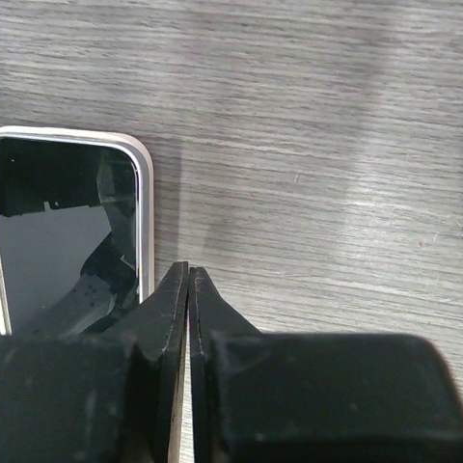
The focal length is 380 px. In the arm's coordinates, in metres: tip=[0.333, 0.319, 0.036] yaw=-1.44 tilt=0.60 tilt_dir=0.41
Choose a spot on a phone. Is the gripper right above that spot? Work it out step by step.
Phone: at (68, 207)
Where the gripper would land: (196, 259)
Error right in the picture ≈ -0.053 m
Error up in the picture ≈ 0.023 m
Picture right, in the arm's axes = (cos(yaw), sin(yaw)) = (cos(-1.44), sin(-1.44)) = (0.130, -0.991)
Picture up, in the arm's axes = (-sin(yaw), cos(yaw)) = (0.991, 0.130)
Move = error right * picture right + error up * picture up = -0.053 * (0.130, -0.991) + 0.023 * (0.991, 0.130) = (0.016, 0.056) m
Goal = tip + move = (0.333, 0.319) + (0.016, 0.056) = (0.349, 0.375) m
Length of the move = sqrt(0.016^2 + 0.056^2) = 0.058 m
Lined up (within 0.02 m)? 0.058 >= 0.02, so no
